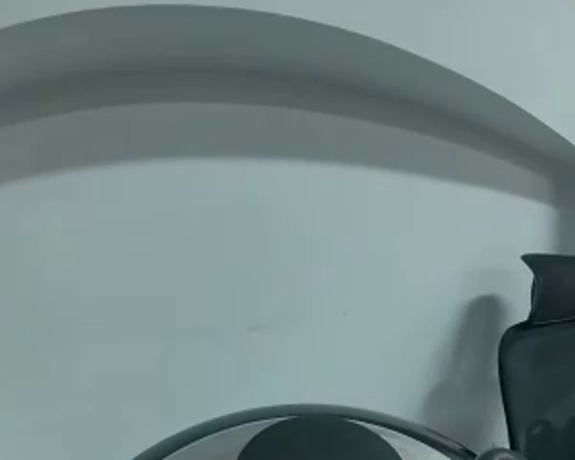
Query: I need to know which is nearer the camera, pixel (443, 119) or pixel (246, 374).
Result: pixel (246, 374)
Query: pixel (397, 353) or pixel (52, 244) nearer to camera
Result: pixel (52, 244)
Query: From the camera's point of view, is pixel (351, 437) or pixel (278, 146) farther away?
Result: pixel (278, 146)
Query: Please tell me the depth of pixel (309, 420) as seen from the camera.
Result: 3.6 inches
Query: What is the direct line distance between pixel (52, 244) and pixel (278, 146)?
Result: 15.2 inches
